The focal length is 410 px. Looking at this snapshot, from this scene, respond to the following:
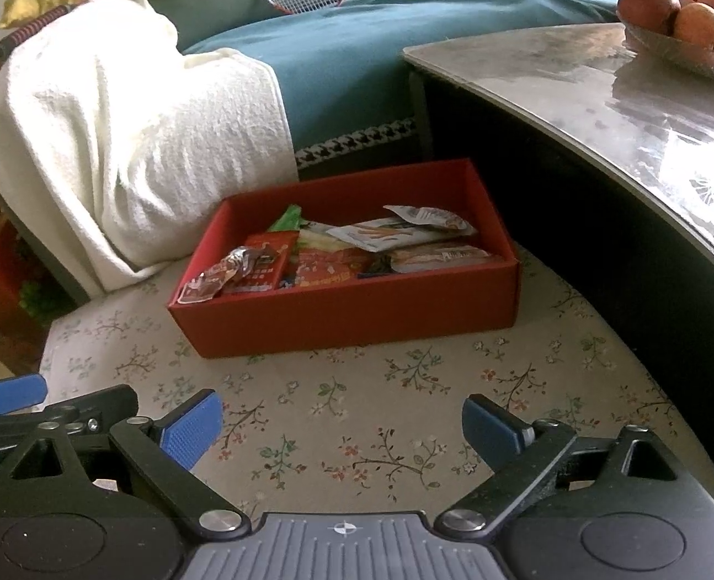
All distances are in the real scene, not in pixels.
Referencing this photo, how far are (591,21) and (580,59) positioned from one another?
30.0 cm

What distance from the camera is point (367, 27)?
51.5 cm

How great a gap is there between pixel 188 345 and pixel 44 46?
392 mm

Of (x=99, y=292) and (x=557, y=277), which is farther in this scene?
(x=99, y=292)

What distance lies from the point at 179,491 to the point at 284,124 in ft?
1.455

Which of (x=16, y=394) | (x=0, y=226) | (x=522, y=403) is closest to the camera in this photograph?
(x=16, y=394)

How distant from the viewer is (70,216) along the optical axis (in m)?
0.377

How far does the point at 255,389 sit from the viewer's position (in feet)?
1.154

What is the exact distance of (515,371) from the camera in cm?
32.0

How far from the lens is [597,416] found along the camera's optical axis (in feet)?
0.883

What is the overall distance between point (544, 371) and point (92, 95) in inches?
21.31

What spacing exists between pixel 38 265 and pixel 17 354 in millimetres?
162

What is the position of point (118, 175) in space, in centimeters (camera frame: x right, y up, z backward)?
(-27.5, 13.6, -40.8)

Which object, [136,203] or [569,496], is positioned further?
[136,203]

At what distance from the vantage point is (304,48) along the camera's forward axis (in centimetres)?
49.1

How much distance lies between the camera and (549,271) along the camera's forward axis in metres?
0.377

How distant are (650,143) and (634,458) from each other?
26.3 cm

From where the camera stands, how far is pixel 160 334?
0.417 meters

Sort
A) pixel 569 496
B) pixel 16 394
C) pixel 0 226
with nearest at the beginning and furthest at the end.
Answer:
pixel 569 496 < pixel 16 394 < pixel 0 226

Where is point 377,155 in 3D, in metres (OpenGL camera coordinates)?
(0.027, 0.171, -0.507)

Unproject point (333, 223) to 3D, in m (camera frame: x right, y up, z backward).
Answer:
(-0.027, 0.078, -0.480)

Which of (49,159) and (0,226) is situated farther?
(0,226)

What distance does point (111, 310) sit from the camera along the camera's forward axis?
464 millimetres
